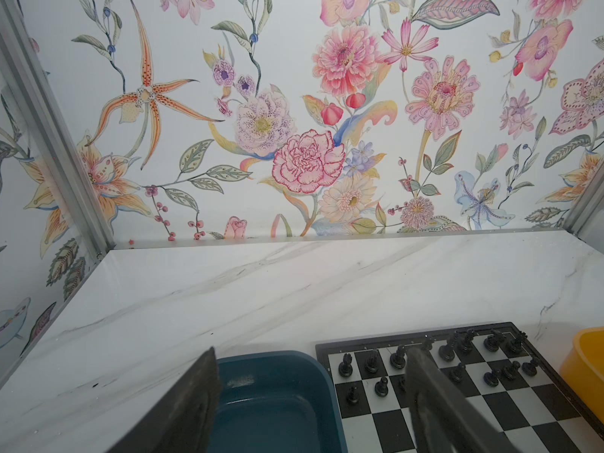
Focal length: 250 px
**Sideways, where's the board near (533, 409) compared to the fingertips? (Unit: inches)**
About 10.5 in right.

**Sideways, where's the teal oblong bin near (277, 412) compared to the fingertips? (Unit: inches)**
About 1.6 in left.

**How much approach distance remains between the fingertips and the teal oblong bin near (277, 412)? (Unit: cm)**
About 11.1 cm along the axis.

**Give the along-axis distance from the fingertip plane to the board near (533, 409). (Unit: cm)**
I'd say 11.1 cm.

